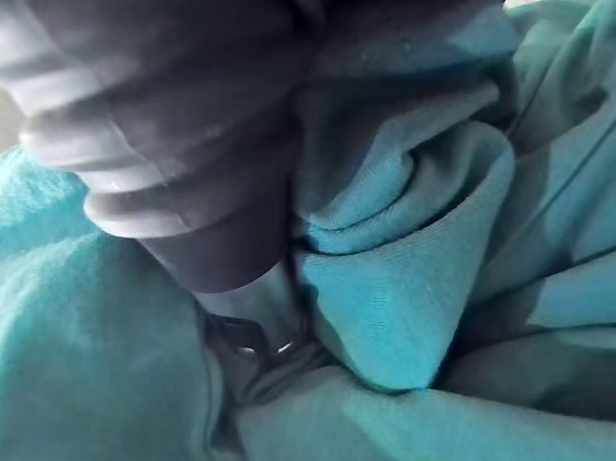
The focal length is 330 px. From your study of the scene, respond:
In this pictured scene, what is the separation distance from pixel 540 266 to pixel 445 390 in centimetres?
3.6

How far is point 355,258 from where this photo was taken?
2.53 inches

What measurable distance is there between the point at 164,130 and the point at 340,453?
73mm

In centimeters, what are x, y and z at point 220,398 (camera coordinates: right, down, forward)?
(-2.1, 4.1, 7.9)

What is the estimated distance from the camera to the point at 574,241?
2.94 inches

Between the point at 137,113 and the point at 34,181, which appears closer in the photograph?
the point at 137,113

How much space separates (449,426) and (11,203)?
3.92 inches

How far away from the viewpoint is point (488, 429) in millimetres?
62

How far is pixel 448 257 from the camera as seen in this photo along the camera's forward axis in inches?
2.50

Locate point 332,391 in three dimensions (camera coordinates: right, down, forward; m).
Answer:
(0.006, 0.038, 0.078)

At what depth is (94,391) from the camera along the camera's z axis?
65 millimetres

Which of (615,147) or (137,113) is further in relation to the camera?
(615,147)

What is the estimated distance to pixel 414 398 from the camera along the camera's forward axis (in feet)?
0.227

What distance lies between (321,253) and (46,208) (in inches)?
2.33

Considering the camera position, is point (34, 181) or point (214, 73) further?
point (34, 181)

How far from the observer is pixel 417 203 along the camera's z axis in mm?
61

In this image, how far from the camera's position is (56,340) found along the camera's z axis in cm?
6.2

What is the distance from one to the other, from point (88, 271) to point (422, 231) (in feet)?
0.221

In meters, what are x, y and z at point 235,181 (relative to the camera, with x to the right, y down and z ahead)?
(-0.012, -0.008, 0.054)

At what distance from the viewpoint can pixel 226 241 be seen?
60 mm
